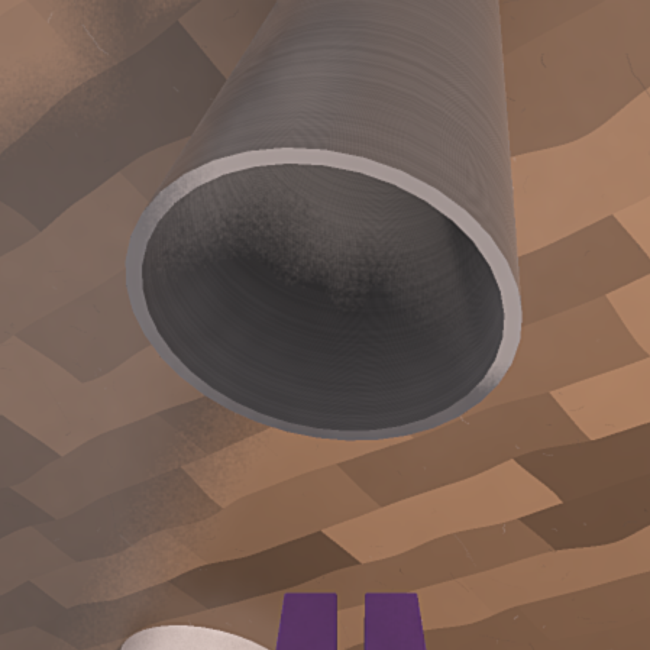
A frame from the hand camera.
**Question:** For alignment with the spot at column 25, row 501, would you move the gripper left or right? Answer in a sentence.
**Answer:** Measured against the claw, the spot at column 25, row 501 lies left.

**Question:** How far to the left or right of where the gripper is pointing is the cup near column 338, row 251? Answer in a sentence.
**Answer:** The off-center distance of the cup near column 338, row 251 from the gripper centerline is 0.3 centimetres to the left.

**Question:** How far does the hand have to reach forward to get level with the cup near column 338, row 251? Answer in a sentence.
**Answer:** The forward offset of the cup near column 338, row 251 from the gripper's fingertips along the gripper's pointing direction is 11.4 centimetres.

